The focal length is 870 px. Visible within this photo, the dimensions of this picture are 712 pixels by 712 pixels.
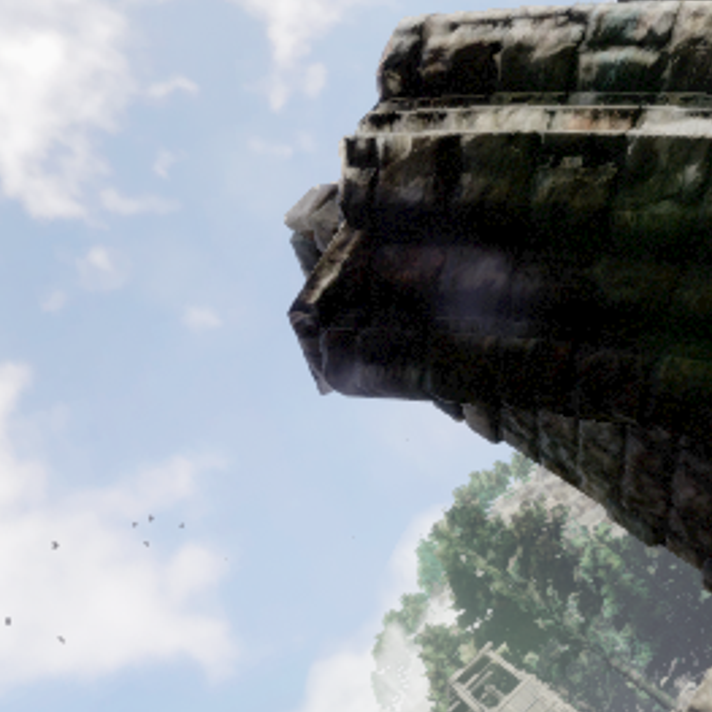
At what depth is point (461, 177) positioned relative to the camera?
6.32 feet

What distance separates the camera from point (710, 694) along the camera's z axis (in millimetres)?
29709

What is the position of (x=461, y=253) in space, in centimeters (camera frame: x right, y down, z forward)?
(24, -25, 201)

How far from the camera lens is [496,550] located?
49.3 meters

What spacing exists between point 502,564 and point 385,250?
4894cm

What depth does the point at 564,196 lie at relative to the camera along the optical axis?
1.87 metres

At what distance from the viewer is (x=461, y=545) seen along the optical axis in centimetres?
4917

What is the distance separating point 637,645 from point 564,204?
54.0 meters

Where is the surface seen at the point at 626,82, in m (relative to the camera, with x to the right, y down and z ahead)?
(0.59, -0.61, 1.91)

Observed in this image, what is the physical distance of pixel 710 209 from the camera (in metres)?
1.78

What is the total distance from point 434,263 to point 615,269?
1.31 feet

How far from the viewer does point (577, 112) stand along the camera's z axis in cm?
187

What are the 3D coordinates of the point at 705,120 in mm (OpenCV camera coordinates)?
(714, -495, 1792)

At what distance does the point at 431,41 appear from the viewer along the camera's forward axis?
2.01 m

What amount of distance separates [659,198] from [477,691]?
4598cm

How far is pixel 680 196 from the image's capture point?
179cm

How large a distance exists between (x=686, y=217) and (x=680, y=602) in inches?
2084
